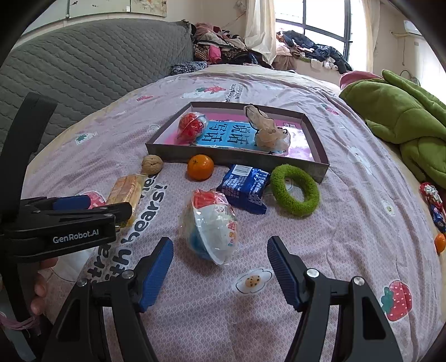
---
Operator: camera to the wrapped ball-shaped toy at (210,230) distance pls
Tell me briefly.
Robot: Somewhere near 13.0 cm.
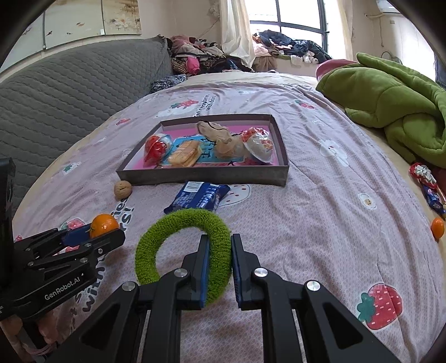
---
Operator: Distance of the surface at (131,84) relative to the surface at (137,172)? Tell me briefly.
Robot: My estimate is 110.4 cm.
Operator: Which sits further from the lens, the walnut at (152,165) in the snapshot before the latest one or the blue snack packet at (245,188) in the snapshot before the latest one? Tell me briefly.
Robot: It's the walnut.
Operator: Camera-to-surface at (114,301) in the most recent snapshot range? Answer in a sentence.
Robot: The camera is 5.0 cm from the surface at (114,301) in the most recent snapshot.
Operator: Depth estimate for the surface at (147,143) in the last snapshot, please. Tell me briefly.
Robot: About 30.3 cm.
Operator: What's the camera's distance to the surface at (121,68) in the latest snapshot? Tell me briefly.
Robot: The depth is 78.2 cm.
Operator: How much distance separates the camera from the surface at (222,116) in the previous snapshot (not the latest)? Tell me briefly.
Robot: Somewhere near 39.6 cm.
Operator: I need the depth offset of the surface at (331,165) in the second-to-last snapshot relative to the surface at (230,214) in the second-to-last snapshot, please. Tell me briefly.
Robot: Looks like 12.5 cm.
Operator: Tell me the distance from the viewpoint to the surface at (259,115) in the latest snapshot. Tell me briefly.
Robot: Maybe 38.6 cm.
